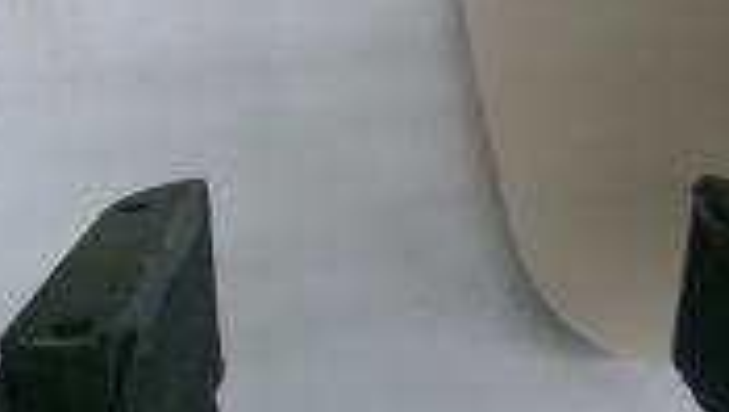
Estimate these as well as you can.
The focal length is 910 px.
Say the depth of the spot at x=293, y=85. Answer: 20.0 centimeters, roughly.
the depth at the spot at x=172, y=172? Answer: 19.1 centimeters, roughly.
Taking 11 centimeters as the threshold, is the spot at x=364, y=276 beyond it from the camera? Answer: Yes
How long would a straight line from the spot at x=510, y=376 to the spot at x=464, y=64 be? Answer: It's about 7.1 centimeters.
Less than 9 centimeters between the lens and the spot at x=131, y=168? Answer: No
Depth of the spot at x=35, y=39 from the viewer? Answer: About 19.7 centimeters from the camera.
